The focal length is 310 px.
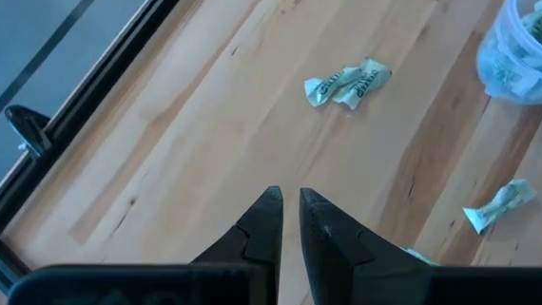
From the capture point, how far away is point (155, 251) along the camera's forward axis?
29.9 centimetres

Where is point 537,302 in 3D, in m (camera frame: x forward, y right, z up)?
(0.037, 0.032, -0.018)

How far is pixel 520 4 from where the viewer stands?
0.24 m

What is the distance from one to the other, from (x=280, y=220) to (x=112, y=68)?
352 mm

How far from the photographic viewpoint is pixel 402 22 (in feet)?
1.08

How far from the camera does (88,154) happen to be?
342 mm

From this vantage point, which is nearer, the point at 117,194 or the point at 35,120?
the point at 117,194

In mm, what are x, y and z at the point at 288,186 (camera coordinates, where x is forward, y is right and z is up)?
(298, 17, -33)

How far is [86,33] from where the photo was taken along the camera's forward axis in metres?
1.60

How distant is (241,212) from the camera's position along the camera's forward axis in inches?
11.75

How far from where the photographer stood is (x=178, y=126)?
1.098 feet

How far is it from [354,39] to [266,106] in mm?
120

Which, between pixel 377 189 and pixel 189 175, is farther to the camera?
pixel 189 175

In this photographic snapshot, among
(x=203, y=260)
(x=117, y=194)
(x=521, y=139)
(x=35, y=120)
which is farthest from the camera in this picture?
(x=35, y=120)

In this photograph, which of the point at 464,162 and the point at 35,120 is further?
the point at 35,120

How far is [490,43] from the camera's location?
0.847 ft

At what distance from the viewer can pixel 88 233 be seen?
0.32 meters

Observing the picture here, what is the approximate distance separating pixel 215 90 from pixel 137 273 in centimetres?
32.0

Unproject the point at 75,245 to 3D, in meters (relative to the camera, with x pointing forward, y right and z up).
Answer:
(0.314, -0.203, -0.097)

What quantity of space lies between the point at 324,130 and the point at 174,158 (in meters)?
0.16

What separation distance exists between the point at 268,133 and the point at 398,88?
13.8cm

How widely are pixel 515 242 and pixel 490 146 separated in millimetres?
83

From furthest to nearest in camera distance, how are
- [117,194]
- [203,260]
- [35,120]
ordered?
[35,120] → [117,194] → [203,260]
